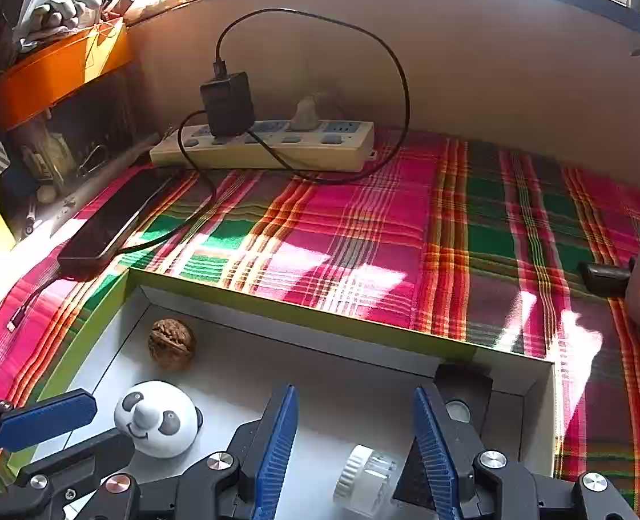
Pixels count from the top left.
Which object lies further away from the lens, the white ribbed lid at pixel 349,474 or the white panda-face toy at pixel 158,426? Format: JSON
Answer: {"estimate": "white panda-face toy"}
Which object lies further away from the lens, point 563,125 or point 479,331? Format: JSON
Answer: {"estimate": "point 563,125"}
Which object lies further away from the lens, point 636,164 or the walnut at pixel 172,343? Format: JSON
Answer: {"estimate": "point 636,164"}
Which object lies further away from the lens, point 314,174 or point 475,519? Format: JSON
Answer: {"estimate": "point 314,174"}
Which object lies further away from the lens, point 449,162 or point 409,129? Format: JSON
Answer: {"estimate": "point 409,129"}
